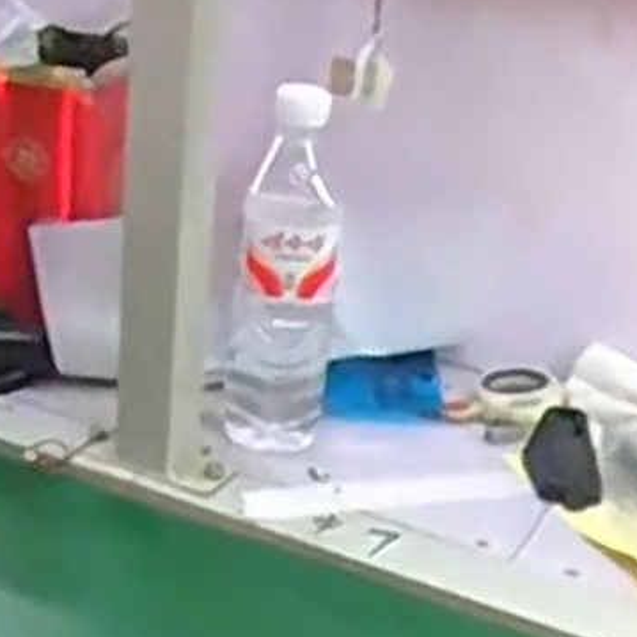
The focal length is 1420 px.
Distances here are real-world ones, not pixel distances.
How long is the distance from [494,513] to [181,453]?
194 mm

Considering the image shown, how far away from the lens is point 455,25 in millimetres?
928

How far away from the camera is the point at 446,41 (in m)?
0.932

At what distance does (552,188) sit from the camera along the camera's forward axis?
1007 millimetres

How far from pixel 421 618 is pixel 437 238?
34.0 centimetres

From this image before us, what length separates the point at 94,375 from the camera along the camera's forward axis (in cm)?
96.3

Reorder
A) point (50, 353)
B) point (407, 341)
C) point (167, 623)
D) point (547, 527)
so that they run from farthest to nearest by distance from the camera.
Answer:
point (407, 341)
point (50, 353)
point (547, 527)
point (167, 623)

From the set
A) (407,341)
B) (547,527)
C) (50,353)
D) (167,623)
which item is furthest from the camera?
(407,341)

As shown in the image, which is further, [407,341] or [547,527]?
[407,341]

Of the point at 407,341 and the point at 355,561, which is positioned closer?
the point at 355,561

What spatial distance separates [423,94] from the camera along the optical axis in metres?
0.962

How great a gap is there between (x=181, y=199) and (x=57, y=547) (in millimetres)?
208

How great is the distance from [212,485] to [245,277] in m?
0.127

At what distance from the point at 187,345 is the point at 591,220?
1.051 ft

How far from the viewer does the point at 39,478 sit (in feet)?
2.811

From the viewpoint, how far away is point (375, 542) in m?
0.817

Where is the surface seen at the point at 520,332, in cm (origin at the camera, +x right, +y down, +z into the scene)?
(15.1, 1.1, 105.5)

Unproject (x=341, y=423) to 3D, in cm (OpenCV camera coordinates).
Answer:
(1.5, 7.0, 94.6)

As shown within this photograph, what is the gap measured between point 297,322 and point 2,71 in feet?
0.863

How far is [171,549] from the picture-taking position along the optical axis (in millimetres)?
811

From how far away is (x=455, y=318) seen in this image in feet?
3.438

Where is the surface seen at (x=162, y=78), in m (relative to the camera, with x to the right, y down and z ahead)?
(-0.082, -0.126, 0.767)

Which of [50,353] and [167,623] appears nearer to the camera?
[167,623]
